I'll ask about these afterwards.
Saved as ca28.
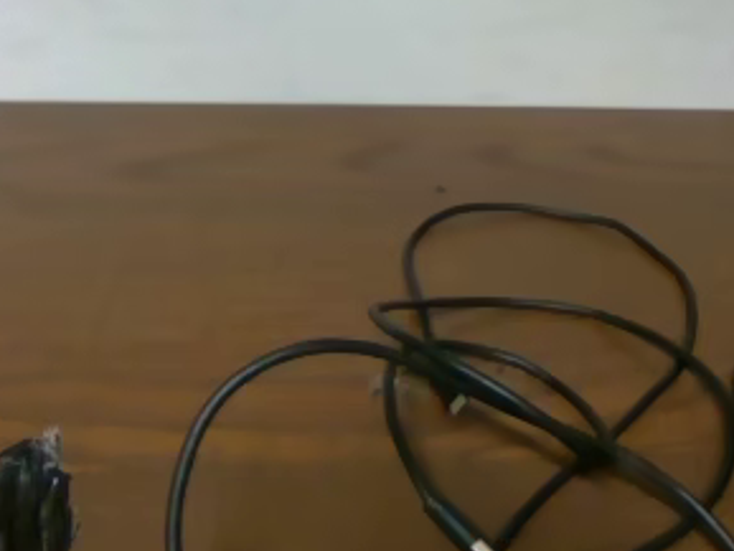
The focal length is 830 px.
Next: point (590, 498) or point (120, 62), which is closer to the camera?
Point (590, 498).
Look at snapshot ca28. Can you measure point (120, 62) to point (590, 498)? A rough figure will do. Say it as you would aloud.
Forty-five centimetres.
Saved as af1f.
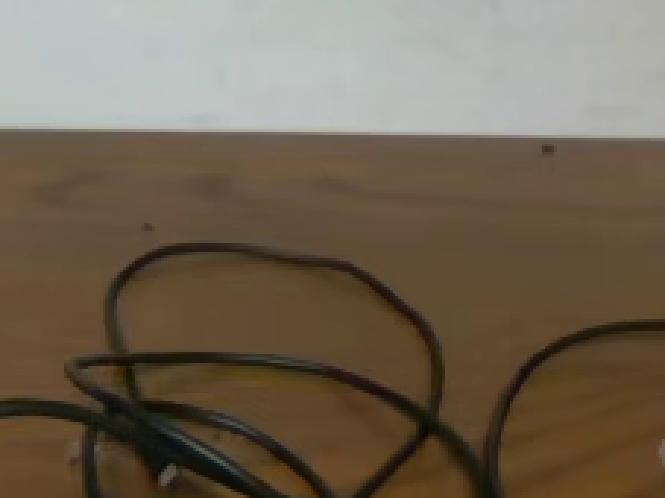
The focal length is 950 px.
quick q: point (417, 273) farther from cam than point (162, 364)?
Yes.
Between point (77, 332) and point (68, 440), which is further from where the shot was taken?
Point (77, 332).
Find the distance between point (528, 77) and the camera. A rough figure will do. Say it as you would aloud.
Sixty-five centimetres.
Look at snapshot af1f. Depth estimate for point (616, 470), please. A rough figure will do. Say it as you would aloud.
Thirty-eight centimetres.
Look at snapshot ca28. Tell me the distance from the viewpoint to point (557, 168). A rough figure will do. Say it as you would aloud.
Fifty-two centimetres.
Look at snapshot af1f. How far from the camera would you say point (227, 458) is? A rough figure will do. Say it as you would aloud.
Thirty-three centimetres.
